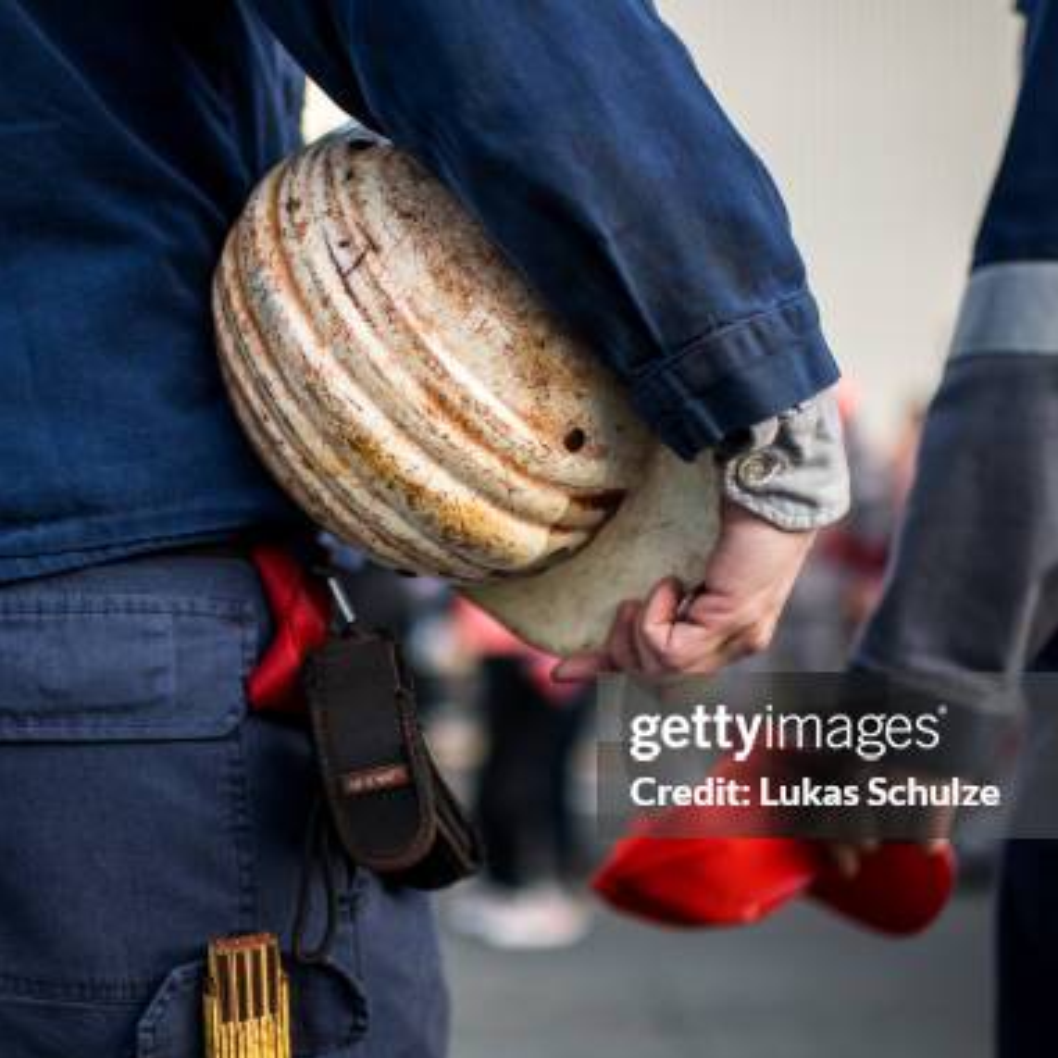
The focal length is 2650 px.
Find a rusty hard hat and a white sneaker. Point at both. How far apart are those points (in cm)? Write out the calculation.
Rusty hard hat: pixel (442, 398), depth ≈ 123.4 cm
White sneaker: pixel (520, 917), depth ≈ 385.3 cm
Gap across the image ≈ 59.8 cm
Depth gap = 385.3 − 123.4 = 261.9 cm
Straight-line distance = √(gap across the image² + depth gap²) = √(59.8² + 261.9²) = 268.6 cm
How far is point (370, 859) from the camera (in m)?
1.263
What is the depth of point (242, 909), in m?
1.266
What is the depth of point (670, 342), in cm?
120.4
